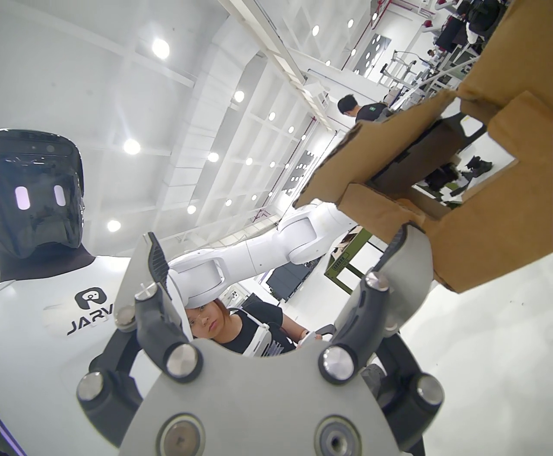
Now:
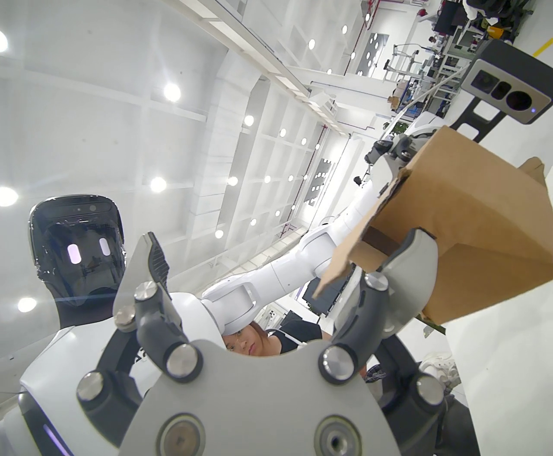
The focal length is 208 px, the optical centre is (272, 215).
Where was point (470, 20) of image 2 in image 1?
[469, 43]
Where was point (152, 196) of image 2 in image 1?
[123, 159]
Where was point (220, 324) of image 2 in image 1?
[184, 296]
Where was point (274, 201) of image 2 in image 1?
[252, 185]
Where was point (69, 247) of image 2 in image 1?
[17, 189]
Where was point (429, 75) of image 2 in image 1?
[421, 87]
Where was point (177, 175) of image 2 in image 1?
[153, 140]
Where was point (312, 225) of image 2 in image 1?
[286, 214]
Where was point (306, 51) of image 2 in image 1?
[309, 36]
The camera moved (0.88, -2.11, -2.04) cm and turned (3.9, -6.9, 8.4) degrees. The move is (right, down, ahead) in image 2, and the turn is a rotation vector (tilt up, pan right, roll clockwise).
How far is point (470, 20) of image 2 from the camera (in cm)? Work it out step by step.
Same point in image 1: (469, 43)
Lens distortion: too large to triangulate
Estimated depth ≈ 189.4 cm
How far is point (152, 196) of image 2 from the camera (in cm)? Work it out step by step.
Same point in image 1: (123, 159)
Lens distortion: small
With the camera's turn undone = (123, 159) rotated by (-3.9, 6.9, -8.4) degrees = (155, 196)
Disparity in x = 155 - 152 = 3 px, too small to triangulate
Estimated depth ≈ 388.3 cm
